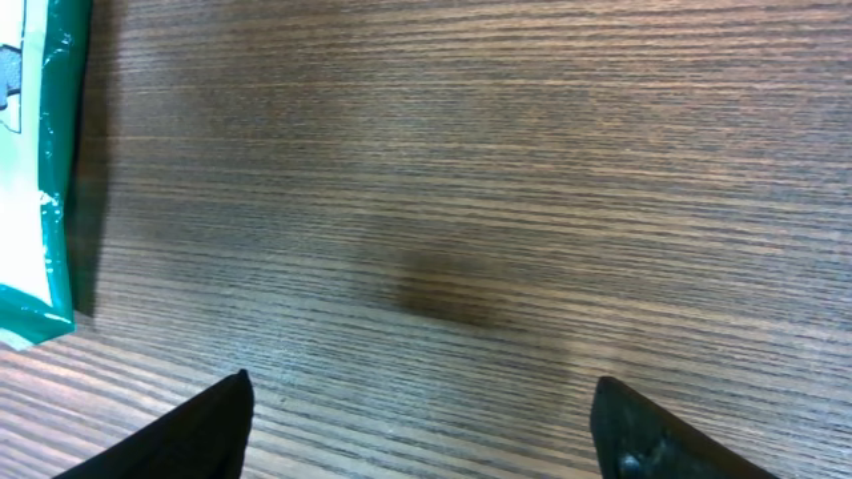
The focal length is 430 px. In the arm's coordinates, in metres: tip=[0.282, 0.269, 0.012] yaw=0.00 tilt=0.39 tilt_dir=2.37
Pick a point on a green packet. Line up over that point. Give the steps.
Green packet: at (43, 24)
Spot straight below the gripper: (445, 354)
Gap right in the image ≈ -0.115 m
Gap up in the image ≈ 0.089 m
Image right, in the arm's axes = (cos(yaw), sin(yaw)) = (cos(0.00), sin(0.00)) = (1.000, 0.000)
Image up, in the arm's axes = (-sin(yaw), cos(yaw)) = (0.000, 1.000)
Move = gap right × image right + gap up × image up = -0.115 × (1.000, 0.000) + 0.089 × (0.000, 1.000) = (-0.115, 0.089) m
Target = tip + move = (0.282, 0.269) + (-0.115, 0.089) = (0.167, 0.358) m
Distance to move = √((-0.115)² + 0.089²) = 0.145 m
Already lined up (within 0.02 m)? 0.145 ≥ 0.02, so no
